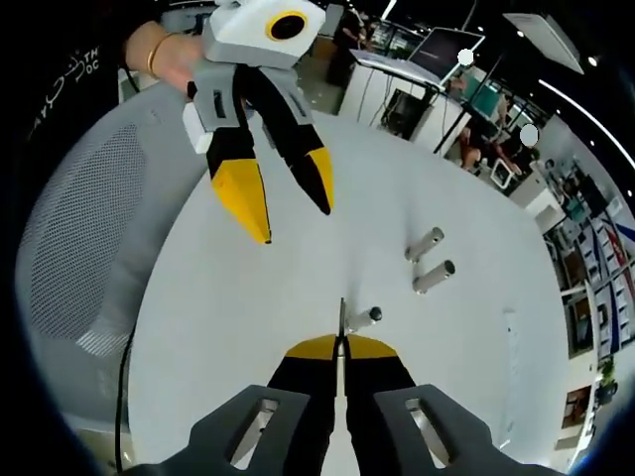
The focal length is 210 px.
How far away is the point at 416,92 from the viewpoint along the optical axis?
4.600 ft

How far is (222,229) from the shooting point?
9.35 inches

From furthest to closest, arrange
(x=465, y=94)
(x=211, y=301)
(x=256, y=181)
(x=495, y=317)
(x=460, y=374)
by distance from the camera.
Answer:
(x=465, y=94) > (x=495, y=317) > (x=460, y=374) > (x=211, y=301) > (x=256, y=181)

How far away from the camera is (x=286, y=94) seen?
0.123m

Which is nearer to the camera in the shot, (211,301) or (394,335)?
(211,301)

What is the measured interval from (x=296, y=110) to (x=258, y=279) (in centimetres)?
17.3

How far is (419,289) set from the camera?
26.1 centimetres

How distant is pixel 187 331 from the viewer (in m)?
0.167

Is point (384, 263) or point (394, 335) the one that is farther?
point (384, 263)

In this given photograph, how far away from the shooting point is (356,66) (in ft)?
4.472

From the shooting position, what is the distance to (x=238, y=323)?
0.623ft

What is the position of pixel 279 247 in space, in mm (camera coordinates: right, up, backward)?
(-62, -7, -247)

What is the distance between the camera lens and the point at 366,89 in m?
1.512

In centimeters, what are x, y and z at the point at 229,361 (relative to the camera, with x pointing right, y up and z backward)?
(-10.1, -11.9, -16.7)

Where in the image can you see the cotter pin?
(342, 321)

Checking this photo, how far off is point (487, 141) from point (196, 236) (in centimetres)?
260.7

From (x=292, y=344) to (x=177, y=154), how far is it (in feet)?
1.011

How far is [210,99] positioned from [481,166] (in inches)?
92.74
